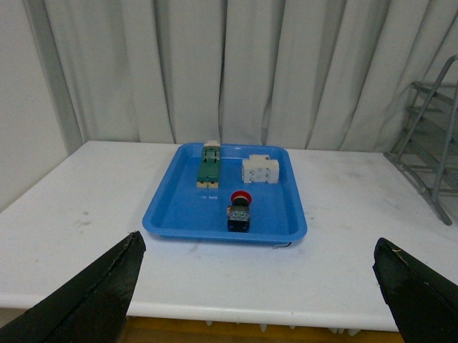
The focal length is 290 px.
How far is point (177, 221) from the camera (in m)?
0.504
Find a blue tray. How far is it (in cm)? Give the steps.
Position in the image: (184, 211)
Opposite edges: (158, 188), (298, 197)
Apparent span = √((298 − 158)² + (197 − 188)²) = 140 px
Actual span ≈ 25.9 cm
Distance from the camera = focal length × actual span ÷ apparent span = 290 × 25.9 ÷ 140 = 53.6 cm
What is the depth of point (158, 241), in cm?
45.9
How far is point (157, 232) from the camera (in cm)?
43.6
